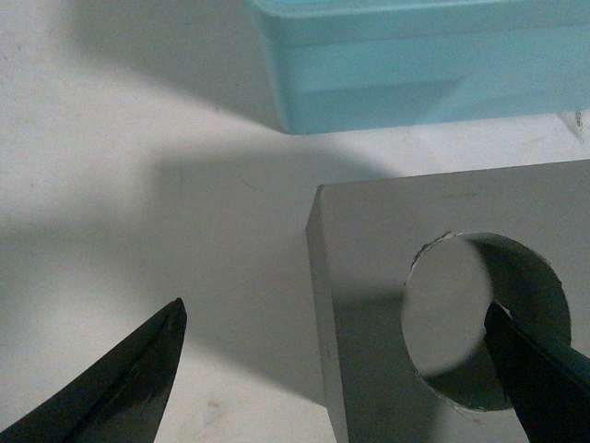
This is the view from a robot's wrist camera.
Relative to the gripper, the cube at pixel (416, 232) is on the right.
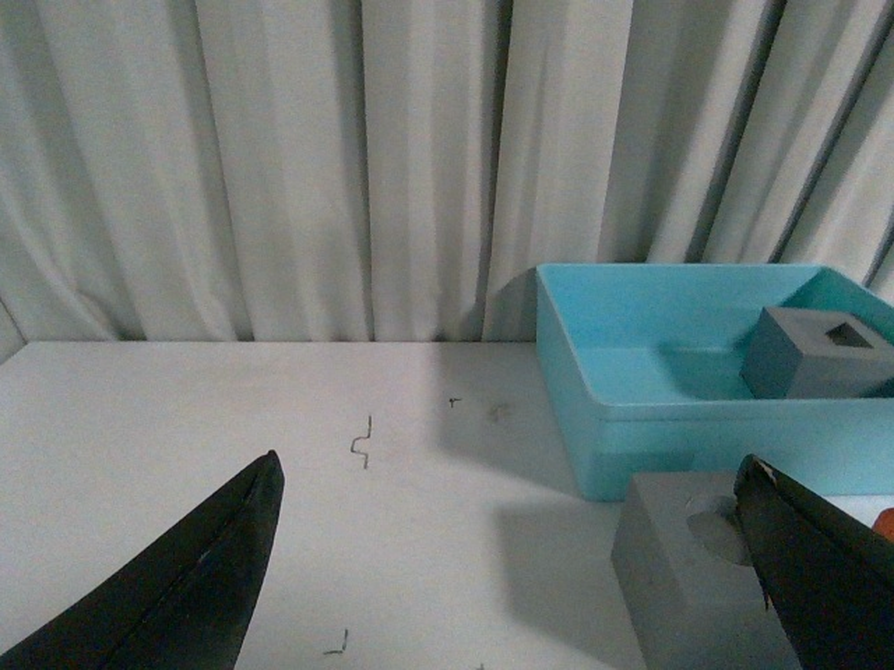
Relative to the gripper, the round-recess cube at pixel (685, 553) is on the right.
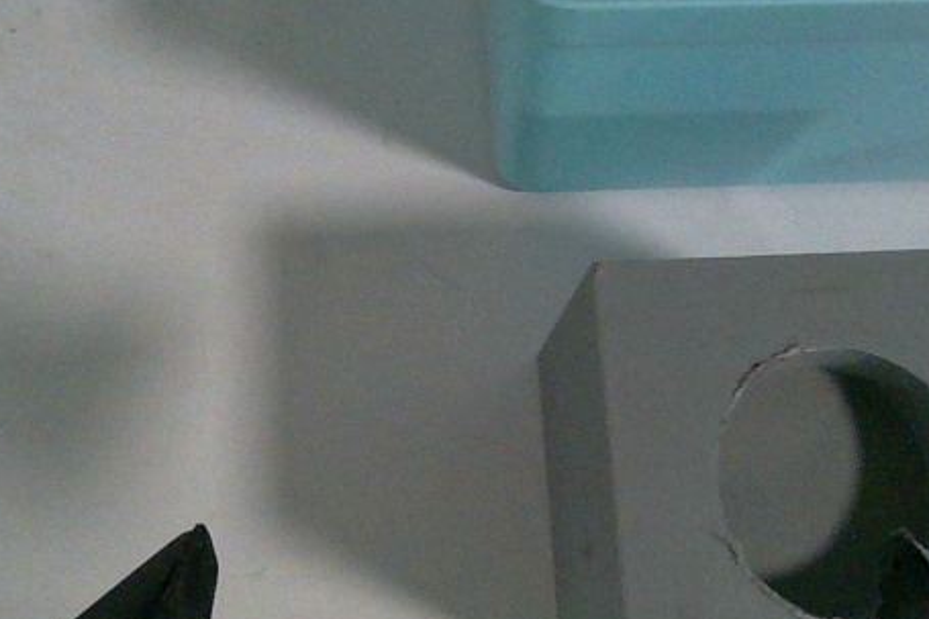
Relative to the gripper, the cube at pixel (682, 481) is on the right.
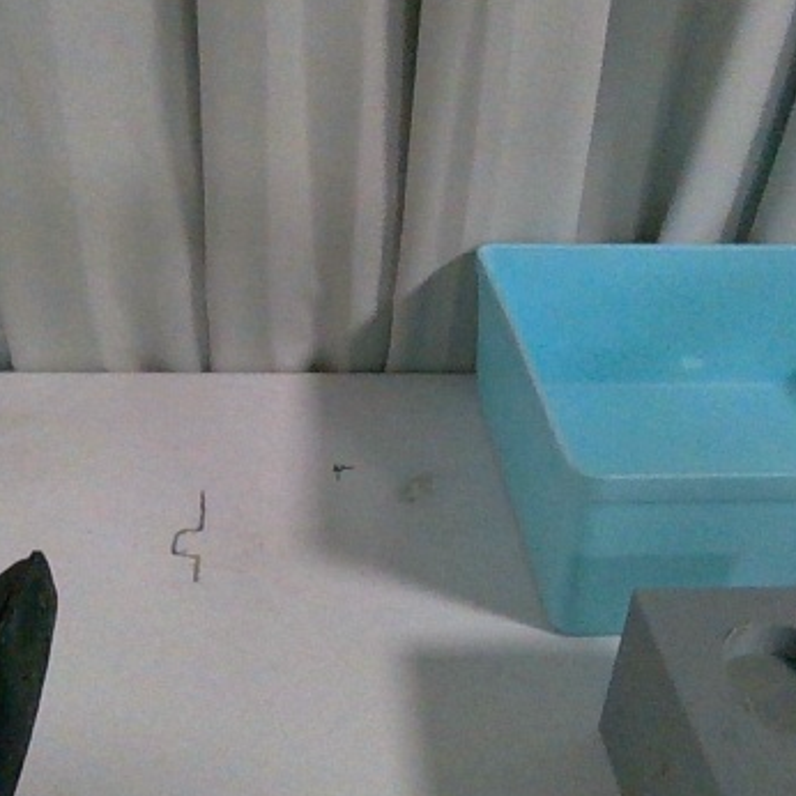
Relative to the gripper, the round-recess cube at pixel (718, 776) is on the right.
